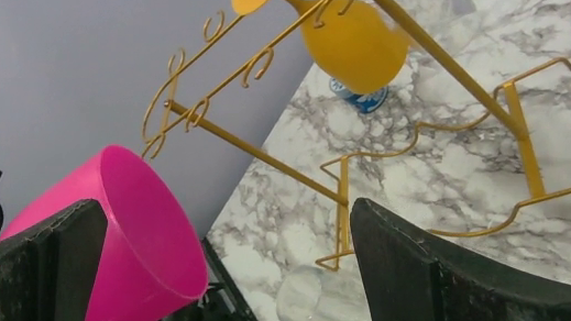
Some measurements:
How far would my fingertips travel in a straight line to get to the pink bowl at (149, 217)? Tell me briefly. Around 8.9 centimetres to the pink bowl.
